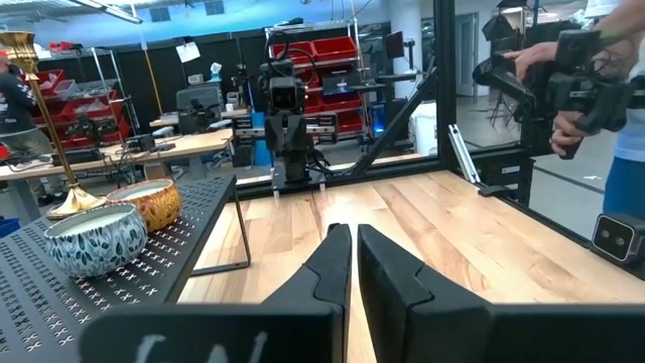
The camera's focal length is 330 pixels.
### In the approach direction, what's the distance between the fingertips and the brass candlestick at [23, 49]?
around 26.3 centimeters

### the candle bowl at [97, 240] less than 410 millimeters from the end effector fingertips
yes

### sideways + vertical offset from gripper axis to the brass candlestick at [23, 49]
32.1 centimeters to the left, 7.2 centimeters up

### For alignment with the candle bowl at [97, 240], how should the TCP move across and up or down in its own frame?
16.6 centimeters to the left, 5.5 centimeters down

